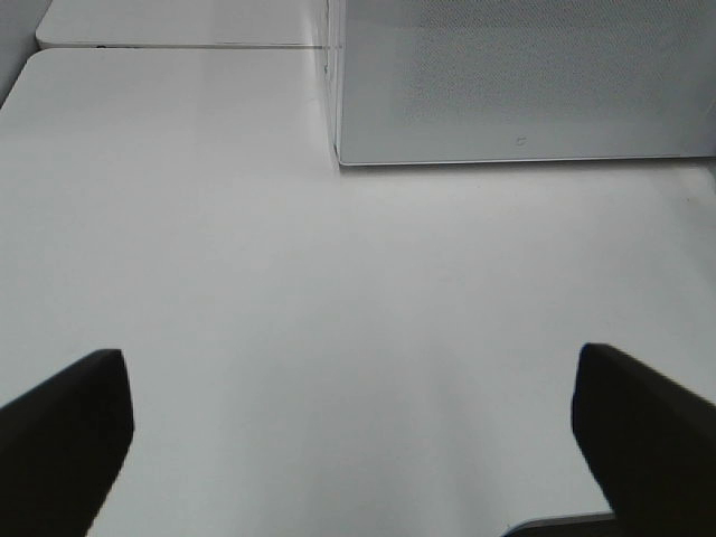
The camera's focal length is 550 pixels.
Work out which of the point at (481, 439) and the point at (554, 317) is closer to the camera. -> The point at (481, 439)
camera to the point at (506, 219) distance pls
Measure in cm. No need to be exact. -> 54 cm
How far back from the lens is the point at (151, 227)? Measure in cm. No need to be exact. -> 52 cm
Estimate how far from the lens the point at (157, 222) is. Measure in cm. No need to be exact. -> 52 cm
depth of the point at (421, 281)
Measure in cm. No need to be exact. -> 48 cm
